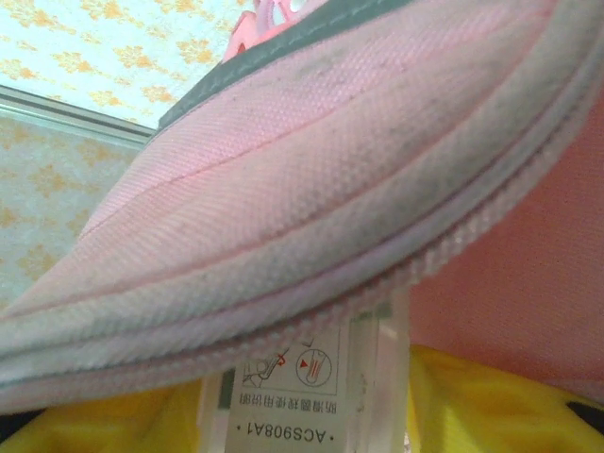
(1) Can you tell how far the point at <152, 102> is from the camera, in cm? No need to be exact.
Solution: 64cm, roughly.
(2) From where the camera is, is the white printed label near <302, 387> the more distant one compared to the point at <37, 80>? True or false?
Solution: false
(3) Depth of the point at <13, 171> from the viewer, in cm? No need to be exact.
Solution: Its depth is about 60cm.
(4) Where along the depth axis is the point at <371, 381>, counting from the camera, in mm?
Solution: It's 84mm away.
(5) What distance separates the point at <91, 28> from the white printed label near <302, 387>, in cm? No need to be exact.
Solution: roughly 56cm
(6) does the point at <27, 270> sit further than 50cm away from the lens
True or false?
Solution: true
